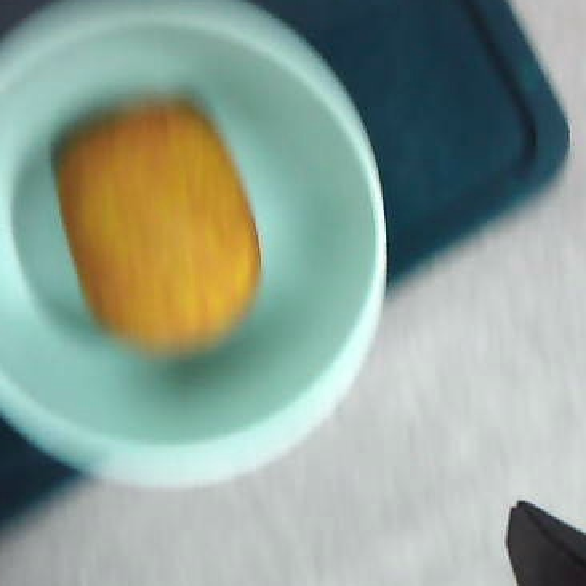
With pixel x increasing to the right, is the orange fruit's x-coordinate minus the image centre's x negative or positive? Answer: negative
If the image were rotated 180 degrees, which side would the orange fruit be on, left or right? Answer: right
